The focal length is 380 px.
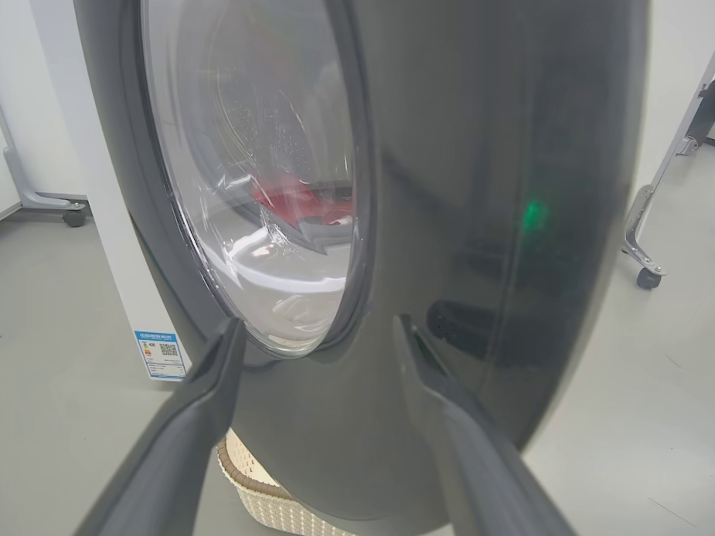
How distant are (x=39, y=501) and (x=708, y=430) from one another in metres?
1.038

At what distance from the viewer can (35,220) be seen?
1038mm

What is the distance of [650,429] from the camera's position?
0.654 m

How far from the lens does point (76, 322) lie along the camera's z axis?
70.7 cm

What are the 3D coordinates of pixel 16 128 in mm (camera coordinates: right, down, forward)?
(-890, -372, 886)

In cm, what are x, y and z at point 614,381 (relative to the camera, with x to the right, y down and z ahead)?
(48.3, 21.5, 74.1)

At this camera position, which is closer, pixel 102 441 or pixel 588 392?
pixel 102 441

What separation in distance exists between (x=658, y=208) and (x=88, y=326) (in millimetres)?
1952

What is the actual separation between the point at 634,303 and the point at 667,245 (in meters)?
0.456

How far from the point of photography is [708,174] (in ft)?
6.943

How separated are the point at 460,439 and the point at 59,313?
922mm

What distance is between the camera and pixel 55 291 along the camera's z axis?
781 mm

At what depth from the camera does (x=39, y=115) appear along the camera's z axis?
0.874m

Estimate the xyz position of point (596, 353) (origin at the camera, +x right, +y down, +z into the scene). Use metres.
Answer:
(0.484, 0.175, 0.805)

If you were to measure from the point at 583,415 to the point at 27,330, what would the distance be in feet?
3.459

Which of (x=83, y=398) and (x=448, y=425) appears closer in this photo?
(x=448, y=425)

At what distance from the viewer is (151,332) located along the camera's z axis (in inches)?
21.02

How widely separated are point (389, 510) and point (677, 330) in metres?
1.031

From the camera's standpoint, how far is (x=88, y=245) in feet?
3.134

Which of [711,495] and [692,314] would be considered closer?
[711,495]

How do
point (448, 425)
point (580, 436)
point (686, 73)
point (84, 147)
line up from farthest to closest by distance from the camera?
point (686, 73)
point (580, 436)
point (84, 147)
point (448, 425)

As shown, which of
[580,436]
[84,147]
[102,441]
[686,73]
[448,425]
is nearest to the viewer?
[448,425]

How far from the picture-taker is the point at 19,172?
0.934 meters
